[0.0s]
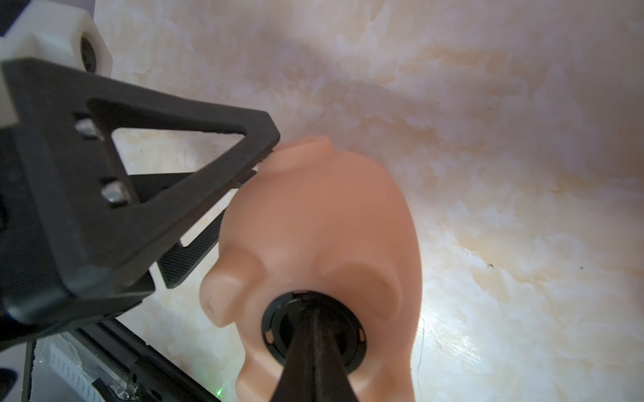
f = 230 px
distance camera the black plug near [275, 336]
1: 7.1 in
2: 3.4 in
2: 3.4 in
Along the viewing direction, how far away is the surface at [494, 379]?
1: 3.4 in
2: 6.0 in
2: 6.0 in
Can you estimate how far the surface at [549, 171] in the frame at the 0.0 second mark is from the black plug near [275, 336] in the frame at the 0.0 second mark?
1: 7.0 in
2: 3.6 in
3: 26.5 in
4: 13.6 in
1: 7.0 in
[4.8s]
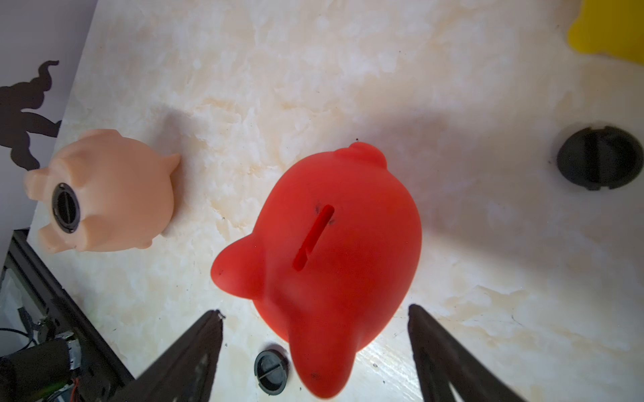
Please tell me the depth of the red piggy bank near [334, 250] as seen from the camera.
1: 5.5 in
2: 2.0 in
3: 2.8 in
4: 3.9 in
4: 3.9 in
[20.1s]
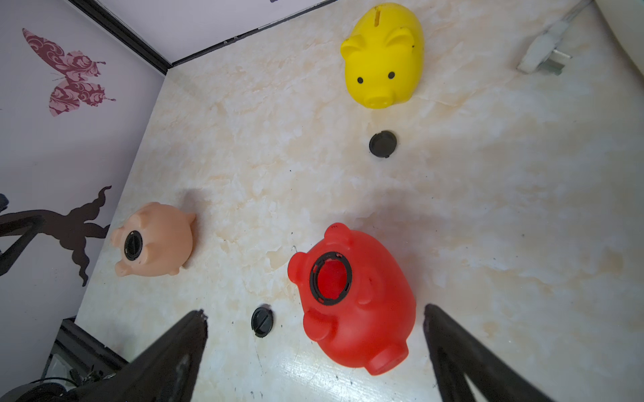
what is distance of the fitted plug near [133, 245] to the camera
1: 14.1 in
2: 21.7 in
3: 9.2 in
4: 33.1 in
1: 14.1 in
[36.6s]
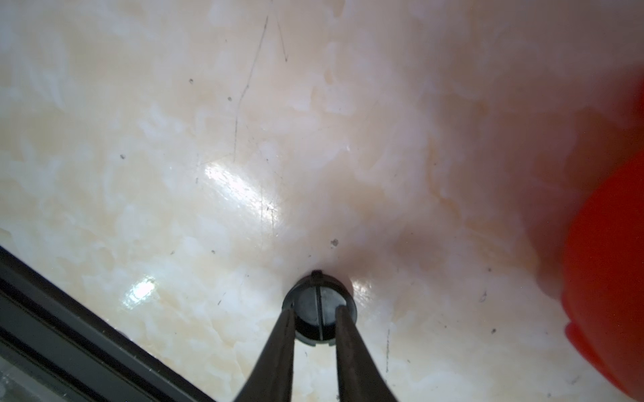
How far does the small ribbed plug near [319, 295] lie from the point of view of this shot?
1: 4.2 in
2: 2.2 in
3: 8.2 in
1: 4.2 in
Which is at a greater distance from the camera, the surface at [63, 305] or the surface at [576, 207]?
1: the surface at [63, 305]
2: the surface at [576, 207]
1: the surface at [63, 305]
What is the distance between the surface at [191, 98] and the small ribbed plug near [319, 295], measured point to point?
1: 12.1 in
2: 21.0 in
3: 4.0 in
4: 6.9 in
3: 4.0 in
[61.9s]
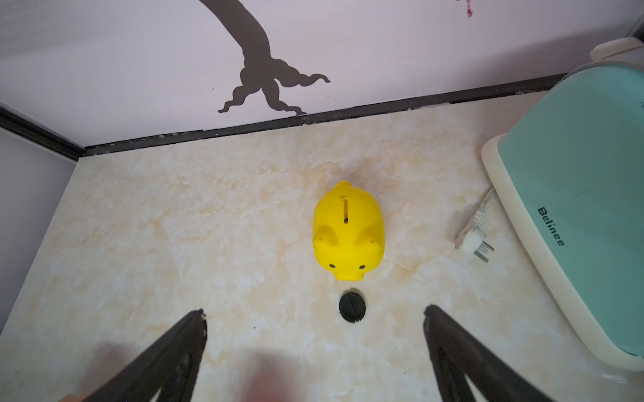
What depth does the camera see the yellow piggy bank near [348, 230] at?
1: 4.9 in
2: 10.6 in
2: 10.6 in
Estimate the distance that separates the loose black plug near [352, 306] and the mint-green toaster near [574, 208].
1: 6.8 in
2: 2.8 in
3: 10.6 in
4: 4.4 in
3: 10.6 in
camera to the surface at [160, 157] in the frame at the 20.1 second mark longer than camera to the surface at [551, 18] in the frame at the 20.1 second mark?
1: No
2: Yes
2: Yes
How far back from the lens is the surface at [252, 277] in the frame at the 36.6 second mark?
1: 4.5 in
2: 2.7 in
1: 4.5 in
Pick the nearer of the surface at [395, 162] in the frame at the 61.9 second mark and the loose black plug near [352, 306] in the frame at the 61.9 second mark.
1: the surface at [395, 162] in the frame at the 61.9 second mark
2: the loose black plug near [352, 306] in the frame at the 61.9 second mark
2: the loose black plug near [352, 306] in the frame at the 61.9 second mark
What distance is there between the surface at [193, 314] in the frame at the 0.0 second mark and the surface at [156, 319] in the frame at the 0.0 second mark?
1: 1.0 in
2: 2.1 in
2: 2.1 in
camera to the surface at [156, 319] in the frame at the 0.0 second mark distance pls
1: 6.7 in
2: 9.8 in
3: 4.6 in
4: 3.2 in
2: 9.8 in
